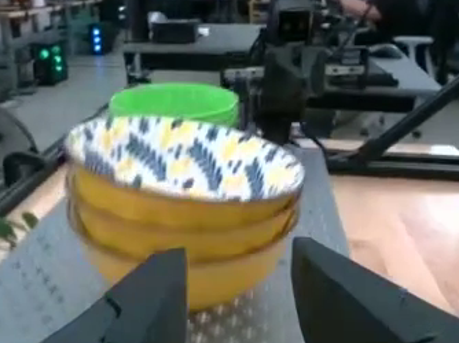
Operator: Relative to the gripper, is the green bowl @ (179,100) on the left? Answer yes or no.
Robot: yes
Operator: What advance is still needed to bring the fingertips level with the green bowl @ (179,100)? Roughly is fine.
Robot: Roughly 37 centimetres ahead of the tips.
